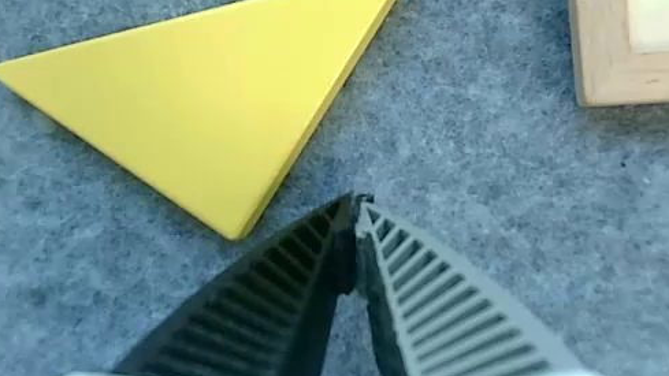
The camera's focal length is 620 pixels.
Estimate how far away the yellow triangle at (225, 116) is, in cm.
12.5
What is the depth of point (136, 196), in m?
0.13
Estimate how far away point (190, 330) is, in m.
0.09
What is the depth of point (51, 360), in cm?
13.3
